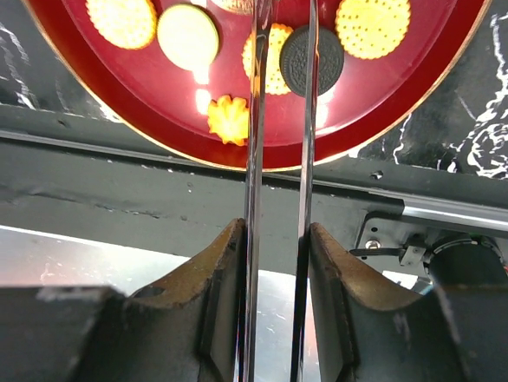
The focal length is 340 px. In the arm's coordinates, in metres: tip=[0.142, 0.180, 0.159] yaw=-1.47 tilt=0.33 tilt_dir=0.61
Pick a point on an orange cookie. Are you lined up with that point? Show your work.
Orange cookie: pixel (373, 20)
Where the gripper would land: (309, 108)
Offset right in the image ≈ 0.041 m
Offset up in the image ≈ 0.066 m
Image right, in the arm's axes = (cos(yaw), sin(yaw)) = (cos(-1.47), sin(-1.47)) = (0.101, -0.995)
Image up, in the arm's axes = (-sin(yaw), cos(yaw)) = (0.995, 0.101)
Move = offset right × image right + offset up × image up = 0.041 × (0.101, -0.995) + 0.066 × (0.995, 0.101) = (0.070, -0.034) m
Goal = tip + move = (0.142, 0.180) + (0.070, -0.034) = (0.212, 0.146) m
Length of the move = √(0.070² + (-0.034)²) = 0.078 m
Lined up (within 0.02 m)? 0.078 ≥ 0.02, so no
